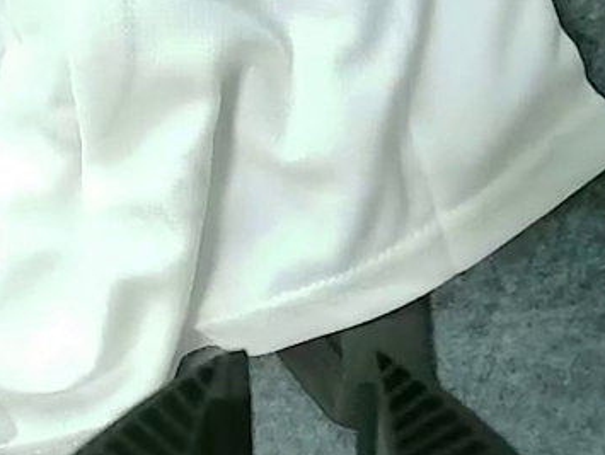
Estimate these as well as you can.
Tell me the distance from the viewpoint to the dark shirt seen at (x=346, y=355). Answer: 9.1 in
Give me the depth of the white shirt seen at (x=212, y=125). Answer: 7.8 in
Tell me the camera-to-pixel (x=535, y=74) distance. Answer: 8.3 in
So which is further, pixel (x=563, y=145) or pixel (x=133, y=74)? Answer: pixel (x=563, y=145)
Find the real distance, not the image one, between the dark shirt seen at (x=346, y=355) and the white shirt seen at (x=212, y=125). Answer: 3.2 in
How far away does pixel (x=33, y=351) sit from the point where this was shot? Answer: 9.0 in
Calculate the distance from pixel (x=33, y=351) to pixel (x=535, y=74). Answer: 6.5 in
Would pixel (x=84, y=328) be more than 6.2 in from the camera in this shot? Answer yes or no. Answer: yes
